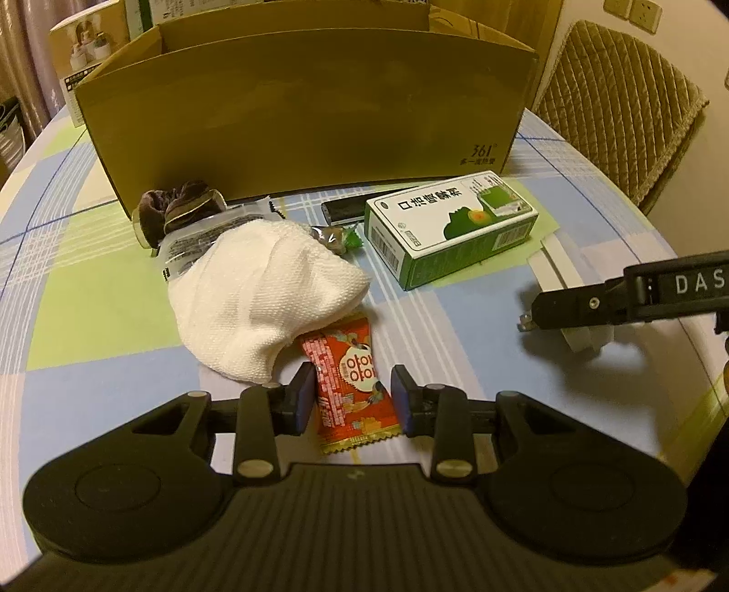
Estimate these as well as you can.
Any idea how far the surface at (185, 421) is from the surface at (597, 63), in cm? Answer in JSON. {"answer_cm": 98.7}
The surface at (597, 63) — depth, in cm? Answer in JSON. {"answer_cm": 53.7}
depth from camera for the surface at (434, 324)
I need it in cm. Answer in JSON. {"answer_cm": 19.5}
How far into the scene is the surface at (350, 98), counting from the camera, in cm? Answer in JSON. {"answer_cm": 20.0}
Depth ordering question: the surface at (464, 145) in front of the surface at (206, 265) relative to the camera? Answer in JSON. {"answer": false}
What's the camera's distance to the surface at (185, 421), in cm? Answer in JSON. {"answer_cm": 7.5}
